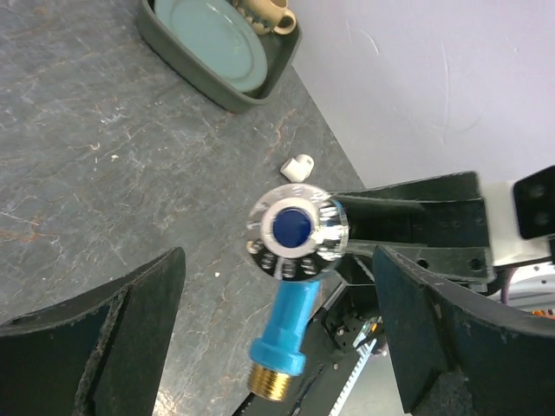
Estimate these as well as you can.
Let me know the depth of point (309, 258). 11.4 centimetres or so.
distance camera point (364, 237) Roughly 22.4 centimetres.
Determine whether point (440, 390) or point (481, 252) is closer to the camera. Point (440, 390) sits closer.
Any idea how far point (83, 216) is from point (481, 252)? Around 39.0 centimetres, point to point.
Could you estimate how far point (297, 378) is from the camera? Estimated at 49.0 centimetres.
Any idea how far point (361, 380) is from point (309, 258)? Roughly 54.6 centimetres in a straight line.
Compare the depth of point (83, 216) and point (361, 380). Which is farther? Point (361, 380) sits farther back.
